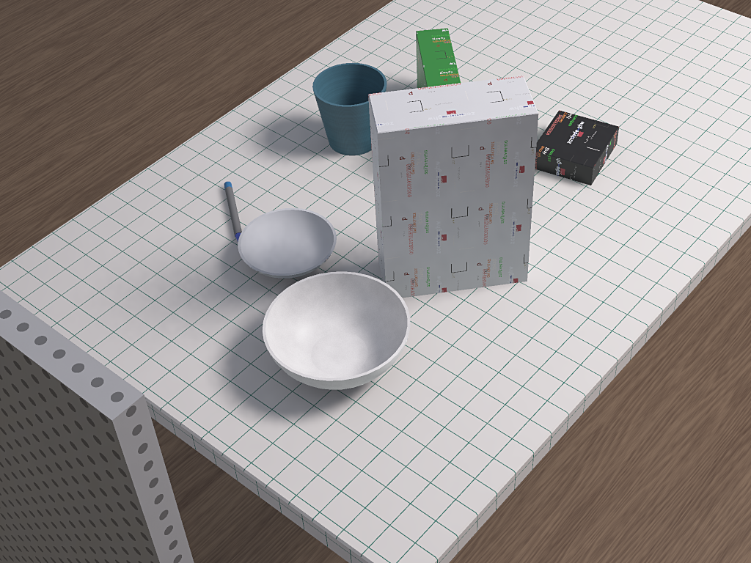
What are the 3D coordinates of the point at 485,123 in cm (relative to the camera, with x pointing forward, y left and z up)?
(107.2, -10.2, 14.7)

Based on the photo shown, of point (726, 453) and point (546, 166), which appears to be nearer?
point (546, 166)

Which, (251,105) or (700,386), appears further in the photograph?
(700,386)

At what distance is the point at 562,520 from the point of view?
2097 millimetres

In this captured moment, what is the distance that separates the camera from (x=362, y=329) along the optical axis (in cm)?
118.6

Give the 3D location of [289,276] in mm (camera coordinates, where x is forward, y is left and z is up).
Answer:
(1221, 91, 6)

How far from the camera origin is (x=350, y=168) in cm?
137.8

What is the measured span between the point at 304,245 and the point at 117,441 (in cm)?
73.8

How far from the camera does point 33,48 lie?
10.748 ft

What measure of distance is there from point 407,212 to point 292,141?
1.080 ft

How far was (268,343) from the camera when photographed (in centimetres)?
112.0

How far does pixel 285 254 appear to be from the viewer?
1272 mm

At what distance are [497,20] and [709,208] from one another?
1.480 feet

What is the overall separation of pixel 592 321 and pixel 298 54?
2.159 meters

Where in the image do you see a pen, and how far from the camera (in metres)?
(232,210), 1.321 metres

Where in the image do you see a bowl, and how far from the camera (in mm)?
[287, 243], 1285 mm

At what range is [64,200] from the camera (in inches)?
110.12

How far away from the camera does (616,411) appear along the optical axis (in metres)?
2.267

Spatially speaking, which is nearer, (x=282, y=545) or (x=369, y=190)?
(x=369, y=190)
